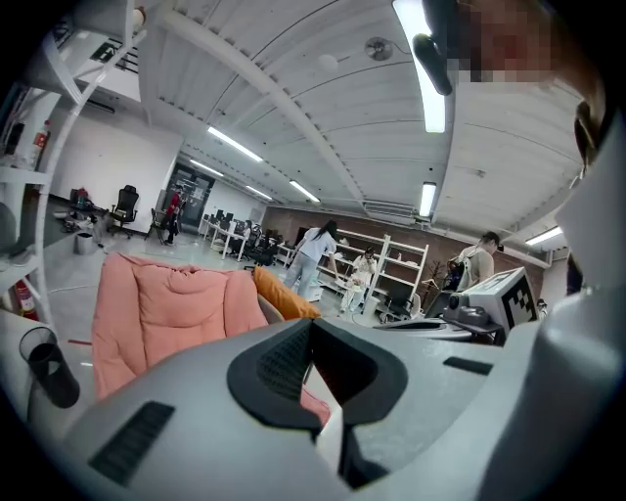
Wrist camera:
How much further away from here is the spot at [371, 209] than the spot at [354, 150] (cm)? Answer: 163
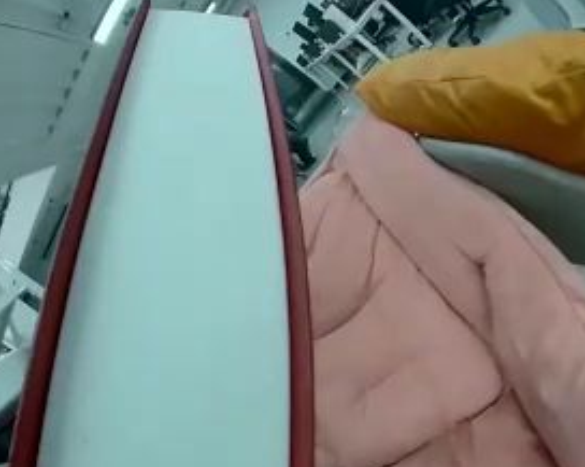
How much further away from here is the spot at [282, 44] than the spot at [345, 242] (cm)? Answer: 443
